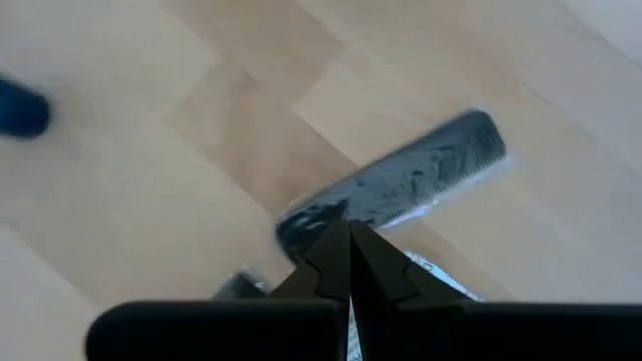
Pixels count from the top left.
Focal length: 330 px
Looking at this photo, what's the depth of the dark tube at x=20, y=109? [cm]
I'd estimate 15.4 centimeters.

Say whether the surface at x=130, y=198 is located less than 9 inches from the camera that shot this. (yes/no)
yes

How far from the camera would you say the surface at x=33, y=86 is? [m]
Its depth is about 0.173 meters.

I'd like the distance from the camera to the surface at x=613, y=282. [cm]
Roughly 16.4 centimeters.

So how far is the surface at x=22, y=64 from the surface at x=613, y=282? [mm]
Somewhere around 329 millimeters.

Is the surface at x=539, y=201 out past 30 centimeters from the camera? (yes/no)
no

